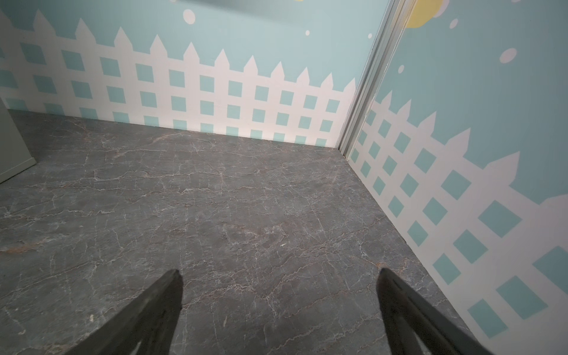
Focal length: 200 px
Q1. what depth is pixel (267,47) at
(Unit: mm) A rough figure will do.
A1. 414

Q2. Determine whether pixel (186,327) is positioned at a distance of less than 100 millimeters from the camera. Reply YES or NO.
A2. NO

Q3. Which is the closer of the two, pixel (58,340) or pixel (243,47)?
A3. pixel (58,340)

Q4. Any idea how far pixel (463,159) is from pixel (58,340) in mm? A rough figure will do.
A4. 462

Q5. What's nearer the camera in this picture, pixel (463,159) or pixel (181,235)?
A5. pixel (181,235)

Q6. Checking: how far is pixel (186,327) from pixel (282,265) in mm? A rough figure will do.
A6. 106

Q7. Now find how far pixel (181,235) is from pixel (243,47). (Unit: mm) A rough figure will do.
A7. 354

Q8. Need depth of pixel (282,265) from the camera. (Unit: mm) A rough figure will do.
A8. 233

